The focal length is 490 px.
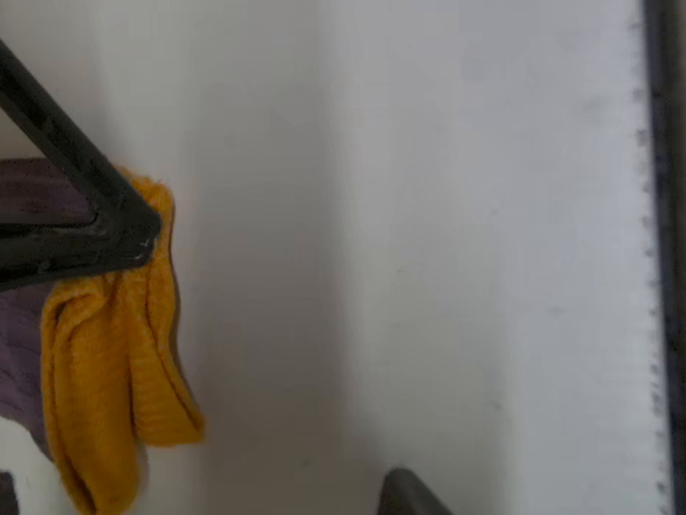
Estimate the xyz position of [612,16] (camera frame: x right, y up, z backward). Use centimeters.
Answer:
(5.4, 4.8, -12.1)

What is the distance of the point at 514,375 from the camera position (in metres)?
0.133

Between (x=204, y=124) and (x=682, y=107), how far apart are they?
0.353 ft

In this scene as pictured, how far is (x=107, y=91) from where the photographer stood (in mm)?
146

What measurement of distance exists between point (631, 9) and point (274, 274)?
0.096 metres

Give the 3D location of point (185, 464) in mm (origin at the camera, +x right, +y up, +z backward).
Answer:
(-51, -62, -155)

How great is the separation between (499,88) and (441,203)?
27 mm

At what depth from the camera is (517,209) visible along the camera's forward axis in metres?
0.129

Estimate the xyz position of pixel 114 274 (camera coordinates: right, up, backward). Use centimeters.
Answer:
(-6.7, -0.5, -13.4)

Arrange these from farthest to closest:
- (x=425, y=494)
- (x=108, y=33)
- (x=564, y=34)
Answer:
(x=108, y=33), (x=564, y=34), (x=425, y=494)

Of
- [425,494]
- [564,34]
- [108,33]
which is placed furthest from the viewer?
[108,33]

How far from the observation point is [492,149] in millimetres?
128

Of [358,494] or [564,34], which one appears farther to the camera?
[358,494]

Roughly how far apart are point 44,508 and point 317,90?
0.572ft

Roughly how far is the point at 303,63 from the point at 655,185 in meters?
0.080

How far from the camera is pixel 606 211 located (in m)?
0.126

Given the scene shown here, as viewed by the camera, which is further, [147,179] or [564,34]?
[147,179]

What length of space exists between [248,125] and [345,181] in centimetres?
3.1

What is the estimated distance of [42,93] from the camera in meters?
0.087

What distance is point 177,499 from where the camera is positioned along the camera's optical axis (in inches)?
6.19

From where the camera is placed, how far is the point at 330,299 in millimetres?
139

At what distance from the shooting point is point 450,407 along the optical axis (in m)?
0.137
